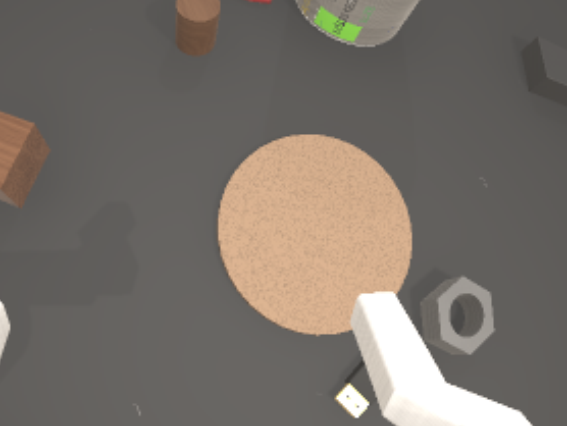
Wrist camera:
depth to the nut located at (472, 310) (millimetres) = 227
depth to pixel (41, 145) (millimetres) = 194
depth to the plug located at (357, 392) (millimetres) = 206
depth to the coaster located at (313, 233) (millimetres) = 221
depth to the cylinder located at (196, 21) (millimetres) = 209
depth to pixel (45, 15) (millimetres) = 226
